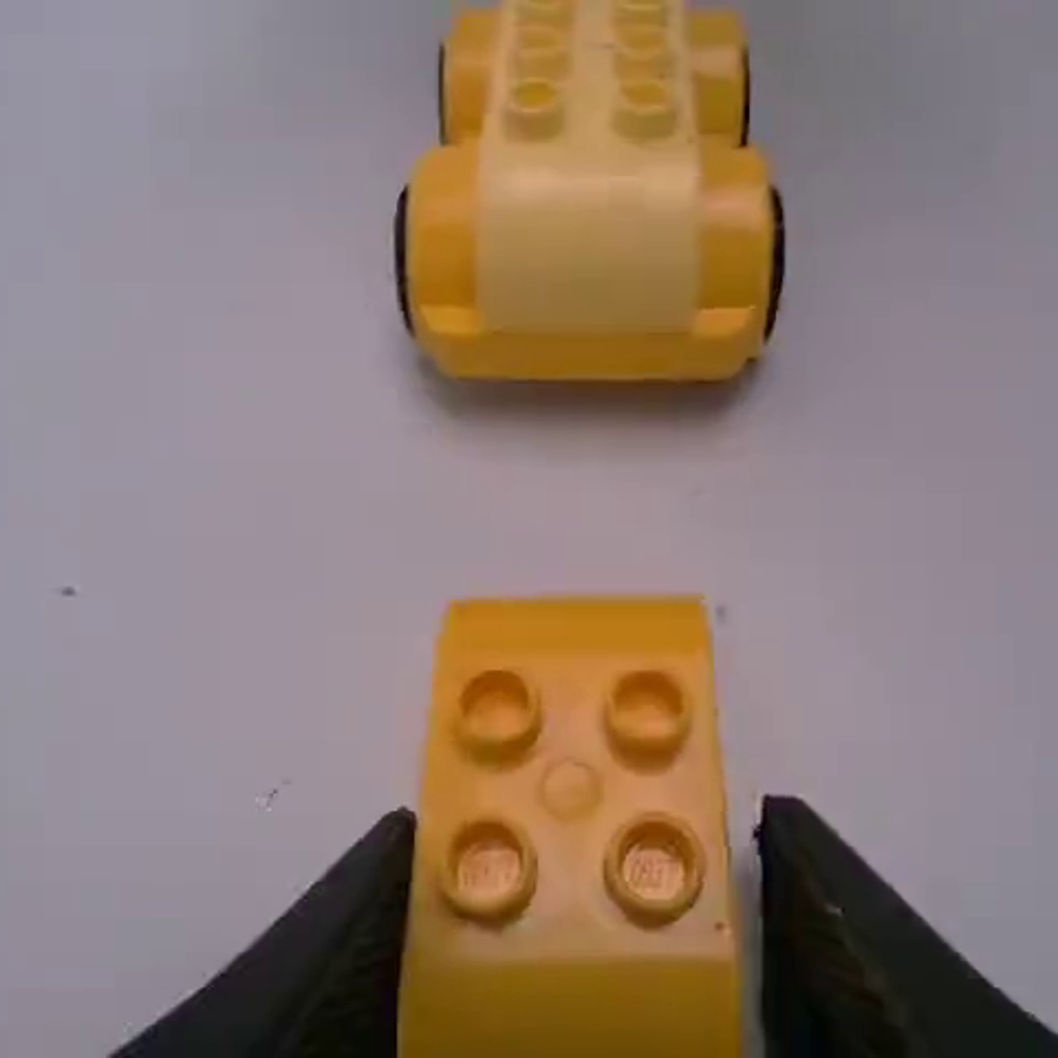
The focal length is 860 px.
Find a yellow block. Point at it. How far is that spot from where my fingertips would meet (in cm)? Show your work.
Where the fingertips would meet: pixel (596, 849), depth ≈ 9.5 cm
Yellow block: pixel (569, 926), depth ≈ 8.1 cm
Forward = object depth − fingertip depth = 8.1 − 9.5 = -1.4 cm
Right of the fingertips ≈ -0.3 cm
Down from the fingertips ≈ 0.2 cm
Straight-line distance = √(forward² + right² + down²) = √((-1.4)² + (-0.3)² + 0.2²) = 1.4 cm
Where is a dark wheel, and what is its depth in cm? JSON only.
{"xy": [400, 221], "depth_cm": 13.6}
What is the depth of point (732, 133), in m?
0.16
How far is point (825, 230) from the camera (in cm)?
17.7
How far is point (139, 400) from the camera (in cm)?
15.0
